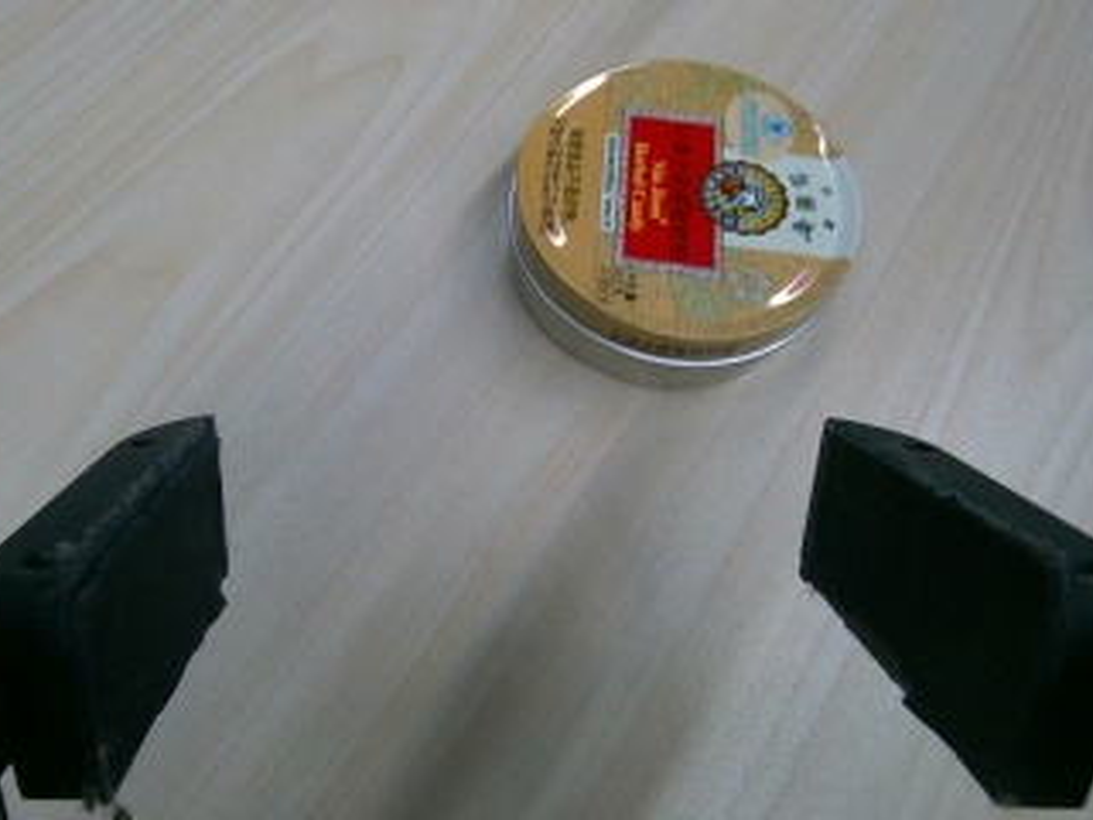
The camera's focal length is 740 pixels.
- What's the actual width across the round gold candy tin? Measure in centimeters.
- 7.2 centimetres
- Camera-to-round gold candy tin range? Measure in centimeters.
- 15.0 centimetres
